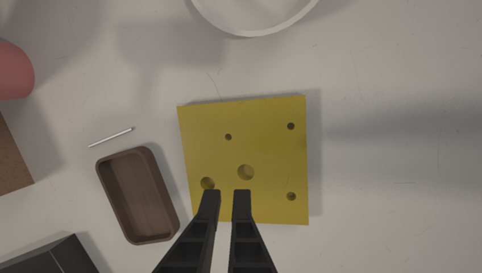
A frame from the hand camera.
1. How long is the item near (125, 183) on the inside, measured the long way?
Roughly 8 centimeters
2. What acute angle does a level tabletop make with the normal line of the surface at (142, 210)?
Roughly 90 deg
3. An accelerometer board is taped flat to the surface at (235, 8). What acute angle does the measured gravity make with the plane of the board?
Roughly 59 deg
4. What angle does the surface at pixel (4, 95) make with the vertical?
Roughly 8 deg
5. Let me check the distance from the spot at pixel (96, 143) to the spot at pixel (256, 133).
Roughly 15 centimeters
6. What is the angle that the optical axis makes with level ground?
Roughly 73 deg
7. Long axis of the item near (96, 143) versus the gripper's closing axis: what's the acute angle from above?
Roughly 20 deg
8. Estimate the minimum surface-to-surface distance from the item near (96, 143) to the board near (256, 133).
Roughly 5 centimeters
